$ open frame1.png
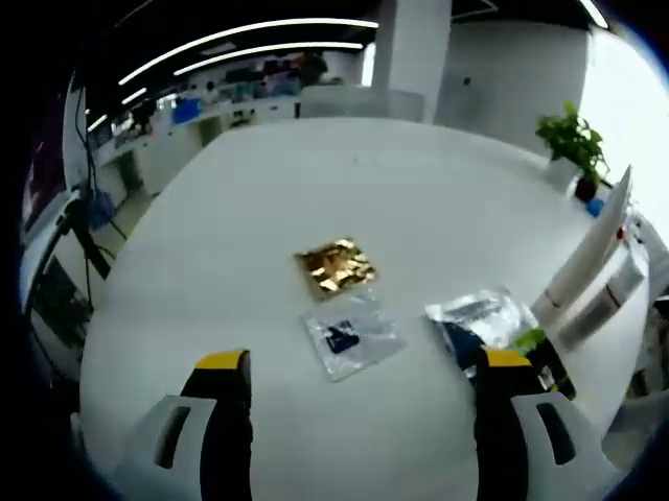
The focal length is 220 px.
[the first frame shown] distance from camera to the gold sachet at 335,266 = 0.210 m
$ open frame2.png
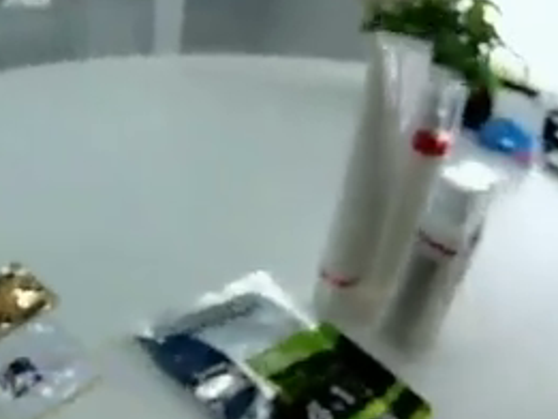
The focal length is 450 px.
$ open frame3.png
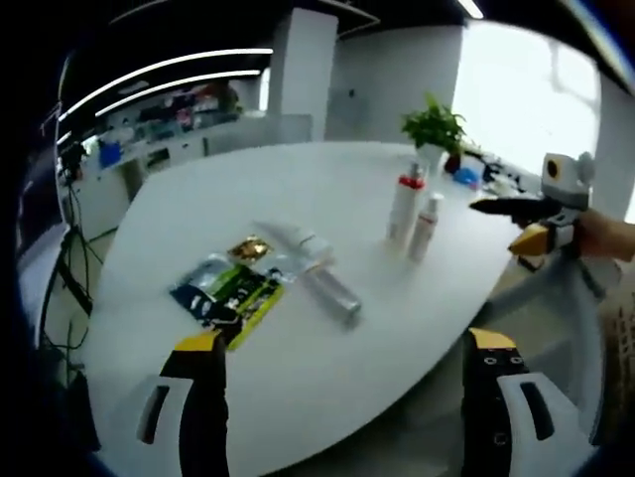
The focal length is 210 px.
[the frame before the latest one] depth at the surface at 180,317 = 0.276 m
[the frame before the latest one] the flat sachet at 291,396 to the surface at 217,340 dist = 0.057 m
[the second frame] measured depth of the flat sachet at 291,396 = 0.231 m
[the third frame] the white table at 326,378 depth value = 0.188 m
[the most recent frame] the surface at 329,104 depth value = 3.059 m
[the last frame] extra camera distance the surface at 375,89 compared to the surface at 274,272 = 2.043 m
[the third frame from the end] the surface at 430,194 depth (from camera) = 0.329 m
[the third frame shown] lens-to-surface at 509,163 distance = 1.481 m
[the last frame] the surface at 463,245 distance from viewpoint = 0.413 m
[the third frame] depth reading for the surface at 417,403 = 0.164 m
